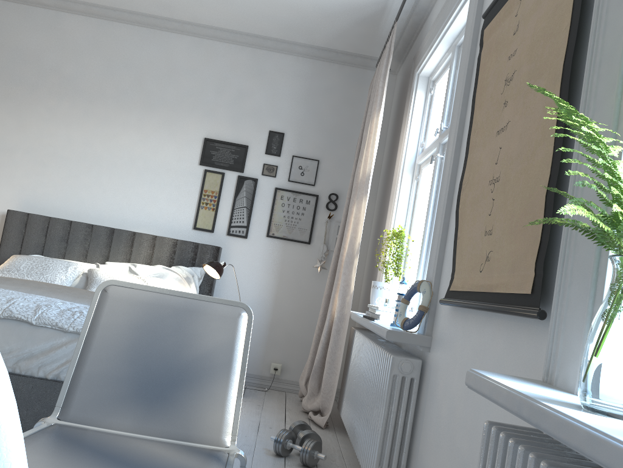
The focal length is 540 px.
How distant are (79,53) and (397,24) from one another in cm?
261

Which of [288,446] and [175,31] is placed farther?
[175,31]

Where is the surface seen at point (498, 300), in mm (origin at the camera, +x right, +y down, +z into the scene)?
(514, 156, 1483)

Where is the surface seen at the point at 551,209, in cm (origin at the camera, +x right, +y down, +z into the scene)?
(56, -8, 126)

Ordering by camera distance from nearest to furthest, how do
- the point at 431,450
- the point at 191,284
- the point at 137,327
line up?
the point at 137,327, the point at 431,450, the point at 191,284

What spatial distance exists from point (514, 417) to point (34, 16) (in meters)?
4.80

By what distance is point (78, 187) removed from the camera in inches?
173

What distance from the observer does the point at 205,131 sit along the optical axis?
4.48 metres

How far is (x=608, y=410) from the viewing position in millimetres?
827

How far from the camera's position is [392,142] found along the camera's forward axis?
13.6 feet

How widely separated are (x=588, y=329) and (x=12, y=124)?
463 cm

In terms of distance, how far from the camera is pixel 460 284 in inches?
72.5

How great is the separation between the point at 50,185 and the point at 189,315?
11.6 feet

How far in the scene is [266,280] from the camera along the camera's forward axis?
4.41 m

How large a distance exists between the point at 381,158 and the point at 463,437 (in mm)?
3159

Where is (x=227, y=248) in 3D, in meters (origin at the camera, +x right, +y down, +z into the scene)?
(-0.69, 0.04, 4.42)

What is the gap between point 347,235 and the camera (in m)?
3.58

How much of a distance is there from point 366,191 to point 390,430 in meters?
1.64

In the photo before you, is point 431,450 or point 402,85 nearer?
point 431,450

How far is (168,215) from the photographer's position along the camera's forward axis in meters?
4.41

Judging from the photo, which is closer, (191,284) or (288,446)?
(288,446)

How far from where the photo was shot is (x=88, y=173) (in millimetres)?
4405

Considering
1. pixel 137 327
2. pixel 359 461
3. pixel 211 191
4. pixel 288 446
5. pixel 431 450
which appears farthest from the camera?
pixel 211 191
